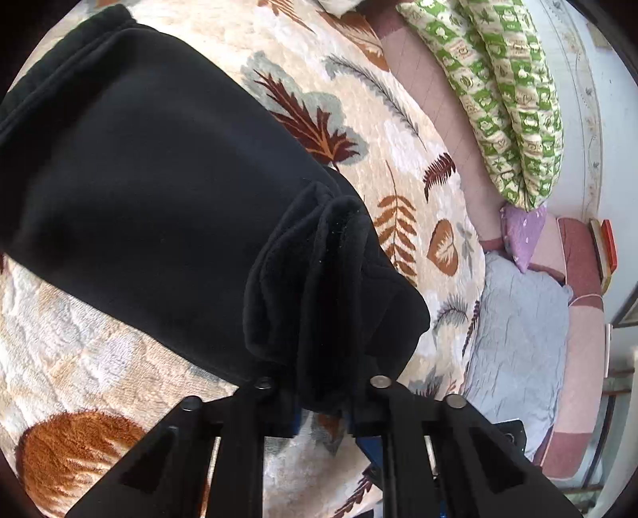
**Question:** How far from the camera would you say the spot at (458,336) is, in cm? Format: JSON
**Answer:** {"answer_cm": 50.9}

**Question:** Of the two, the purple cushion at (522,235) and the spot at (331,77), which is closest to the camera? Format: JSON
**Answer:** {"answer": "spot at (331,77)"}

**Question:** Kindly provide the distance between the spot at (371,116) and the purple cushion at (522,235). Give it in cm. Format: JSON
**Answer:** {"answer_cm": 70.7}

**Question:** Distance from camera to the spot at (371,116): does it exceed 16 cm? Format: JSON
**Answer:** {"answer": true}

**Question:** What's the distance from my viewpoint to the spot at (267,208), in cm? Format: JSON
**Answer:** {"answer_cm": 11.9}

